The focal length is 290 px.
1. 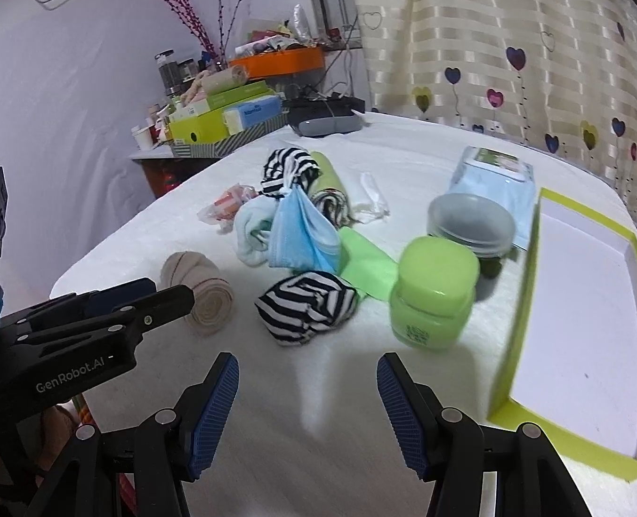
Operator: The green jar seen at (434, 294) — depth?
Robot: Roughly 5.7in.
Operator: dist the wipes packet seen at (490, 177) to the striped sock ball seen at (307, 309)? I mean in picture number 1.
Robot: About 7.9in.
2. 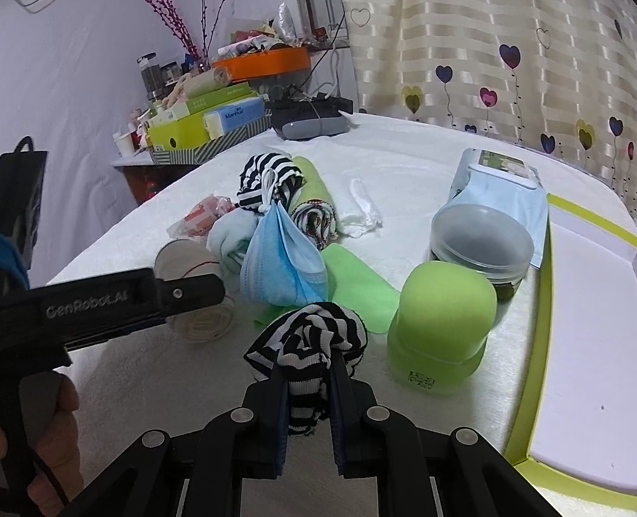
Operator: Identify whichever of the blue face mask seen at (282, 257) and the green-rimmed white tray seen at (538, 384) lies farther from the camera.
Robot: The blue face mask is the farther one.
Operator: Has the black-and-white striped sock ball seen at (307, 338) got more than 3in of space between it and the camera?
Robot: yep
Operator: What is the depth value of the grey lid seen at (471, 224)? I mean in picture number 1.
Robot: Somewhere near 7.2in.
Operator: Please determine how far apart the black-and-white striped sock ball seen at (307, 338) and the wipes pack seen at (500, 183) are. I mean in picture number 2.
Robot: The distance is about 7.7in.
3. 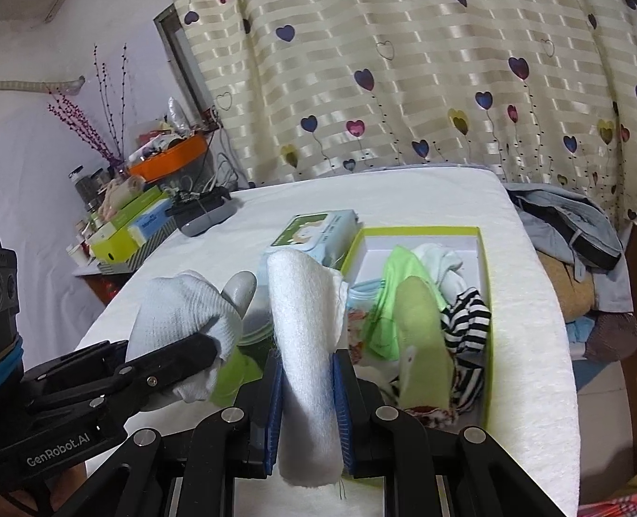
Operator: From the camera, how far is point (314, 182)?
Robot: Estimated at 25.4in.
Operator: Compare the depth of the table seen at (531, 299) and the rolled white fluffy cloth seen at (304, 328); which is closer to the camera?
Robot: Should be the rolled white fluffy cloth.
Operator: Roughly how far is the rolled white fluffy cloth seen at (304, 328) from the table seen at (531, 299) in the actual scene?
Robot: Around 10.2in.
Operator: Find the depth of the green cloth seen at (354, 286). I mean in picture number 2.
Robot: 7.9in, roughly.
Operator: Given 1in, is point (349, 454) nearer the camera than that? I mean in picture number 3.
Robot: nope
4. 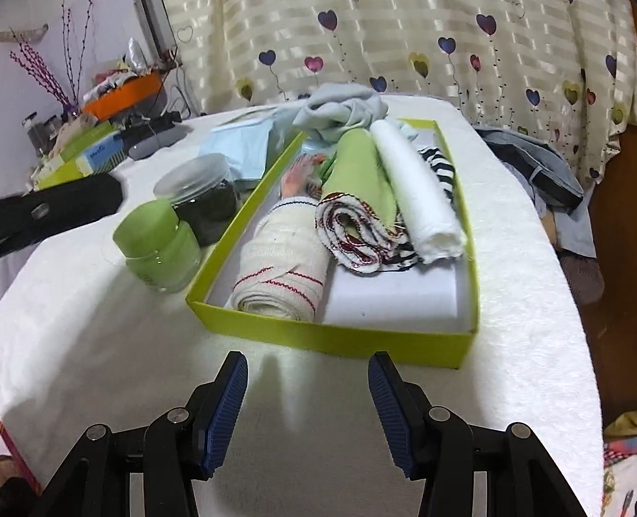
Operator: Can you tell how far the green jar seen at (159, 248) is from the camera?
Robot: Roughly 7.0in.
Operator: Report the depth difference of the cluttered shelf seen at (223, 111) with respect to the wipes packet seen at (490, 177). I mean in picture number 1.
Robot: It's 15.4in farther away.
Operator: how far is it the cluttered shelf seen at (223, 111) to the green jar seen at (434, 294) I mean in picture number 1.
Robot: Looks like 26.3in.
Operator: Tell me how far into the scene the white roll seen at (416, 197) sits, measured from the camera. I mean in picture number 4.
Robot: I'd say 5.6in.
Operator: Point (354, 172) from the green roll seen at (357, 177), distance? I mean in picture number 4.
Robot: My estimate is 0.2in.
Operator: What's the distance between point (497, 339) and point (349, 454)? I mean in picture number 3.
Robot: Approximately 8.7in.
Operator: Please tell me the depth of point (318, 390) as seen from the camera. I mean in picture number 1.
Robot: Maybe 6.5in.
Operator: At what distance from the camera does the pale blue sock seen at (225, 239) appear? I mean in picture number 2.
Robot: Close to 8.5in.
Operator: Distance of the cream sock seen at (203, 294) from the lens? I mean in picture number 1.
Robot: I'd estimate 7.6in.
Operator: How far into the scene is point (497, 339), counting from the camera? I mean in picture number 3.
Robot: Somewhere near 8.6in.
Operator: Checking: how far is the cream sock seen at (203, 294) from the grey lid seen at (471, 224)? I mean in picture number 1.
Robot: Somewhere around 7.7in.
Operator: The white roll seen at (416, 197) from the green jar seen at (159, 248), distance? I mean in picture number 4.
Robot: It's about 6.5in.
